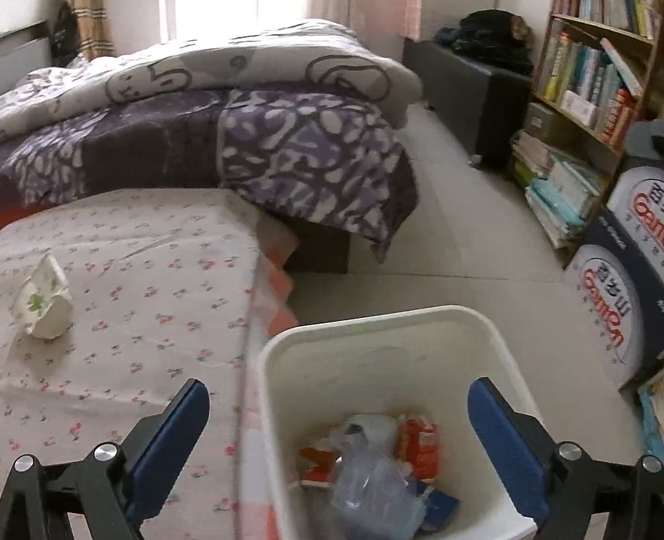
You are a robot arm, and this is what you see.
Find the depth of the spot at pixel (499, 362). 27.9 cm
Find the depth of the spot at pixel (362, 524). 30.7 cm
Find the depth of the spot at pixel (387, 275). 72.0 cm
Find the depth of the spot at pixel (473, 504). 29.7 cm
